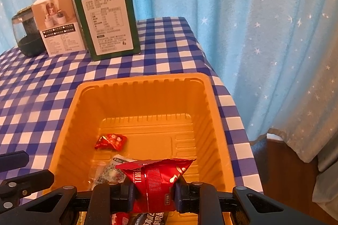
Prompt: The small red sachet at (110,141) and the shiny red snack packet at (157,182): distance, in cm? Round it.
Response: 20 cm

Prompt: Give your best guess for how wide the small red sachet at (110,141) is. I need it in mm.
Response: 26 mm

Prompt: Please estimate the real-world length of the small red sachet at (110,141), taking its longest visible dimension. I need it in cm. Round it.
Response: 4 cm

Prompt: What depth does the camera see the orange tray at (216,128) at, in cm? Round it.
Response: 24 cm

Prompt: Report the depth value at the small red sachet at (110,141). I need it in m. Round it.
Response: 0.30 m

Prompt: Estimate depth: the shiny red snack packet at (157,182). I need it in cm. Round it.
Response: 11 cm

